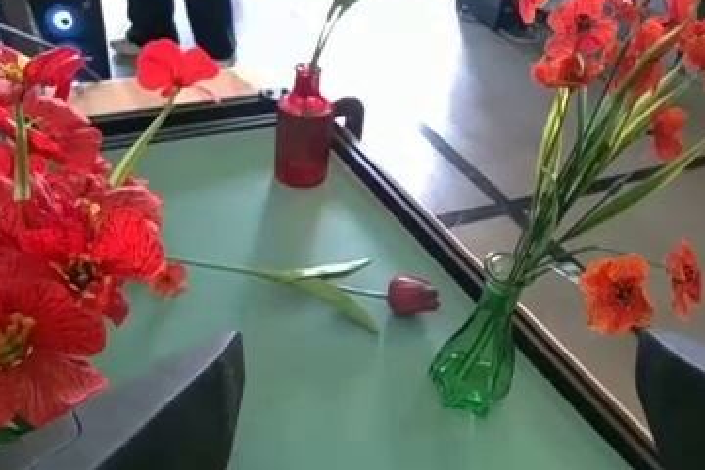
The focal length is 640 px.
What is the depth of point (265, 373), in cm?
49.6
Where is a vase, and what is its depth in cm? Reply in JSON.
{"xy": [470, 369], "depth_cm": 48.3}
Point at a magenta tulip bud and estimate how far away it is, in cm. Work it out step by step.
Location: (410, 292)
Edge pixels: (386, 296), (437, 296)
Size in pixels = 437 - 386 = 51 px
Real size ≈ 4.4 cm
Distance from the camera = focal length * real size / size in pixels = 640 * 4.4 / 51 = 55.2 cm
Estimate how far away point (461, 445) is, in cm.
47.1
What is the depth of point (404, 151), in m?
2.48
